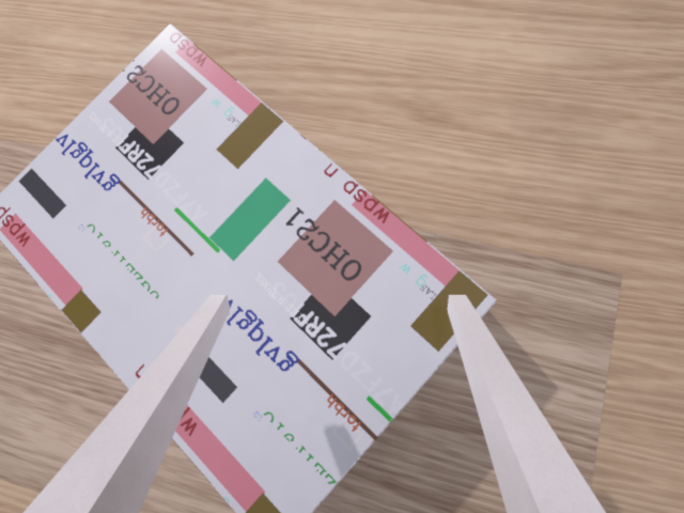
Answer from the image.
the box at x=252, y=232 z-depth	216 mm
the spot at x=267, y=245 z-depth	213 mm
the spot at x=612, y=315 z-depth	218 mm
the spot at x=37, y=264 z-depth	230 mm
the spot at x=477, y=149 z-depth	243 mm
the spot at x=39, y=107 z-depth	292 mm
